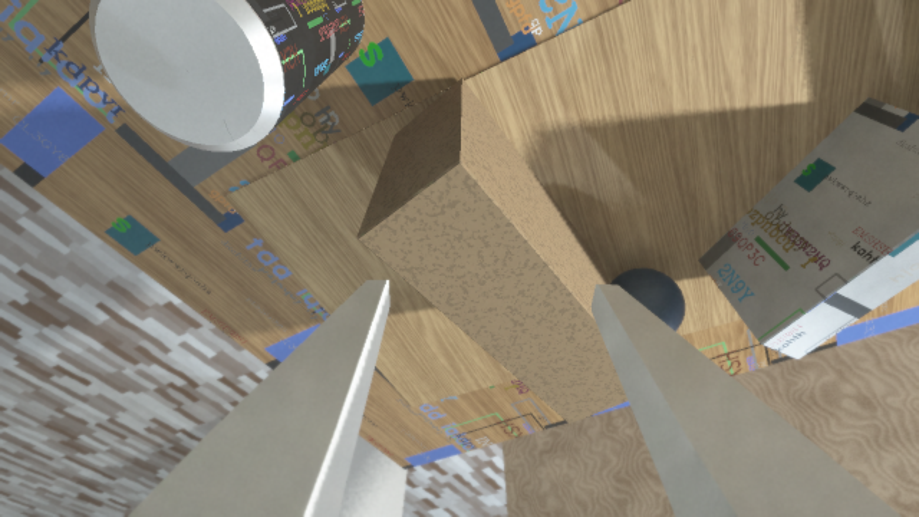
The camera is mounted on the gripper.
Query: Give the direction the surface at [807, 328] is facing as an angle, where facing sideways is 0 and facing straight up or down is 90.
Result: roughly 90°
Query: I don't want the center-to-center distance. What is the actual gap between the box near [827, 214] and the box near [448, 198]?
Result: roughly 7.5 centimeters
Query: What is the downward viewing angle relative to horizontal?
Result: roughly 53°
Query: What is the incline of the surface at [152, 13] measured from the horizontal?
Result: roughly 0°
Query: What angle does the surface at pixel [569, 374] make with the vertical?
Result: roughly 90°
